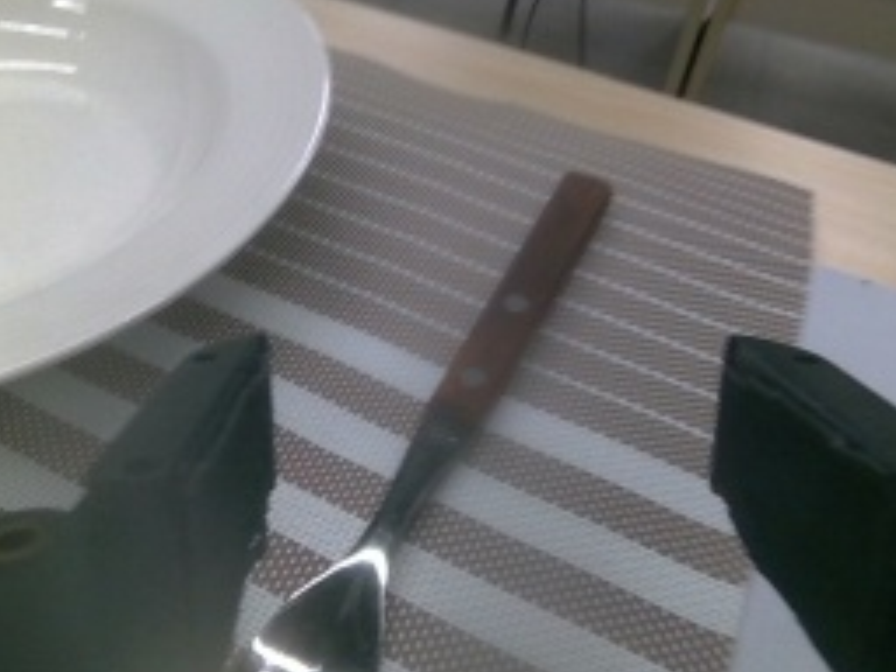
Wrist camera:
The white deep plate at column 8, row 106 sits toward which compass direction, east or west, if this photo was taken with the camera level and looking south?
east
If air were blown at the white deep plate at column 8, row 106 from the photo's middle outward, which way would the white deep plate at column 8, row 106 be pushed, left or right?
left
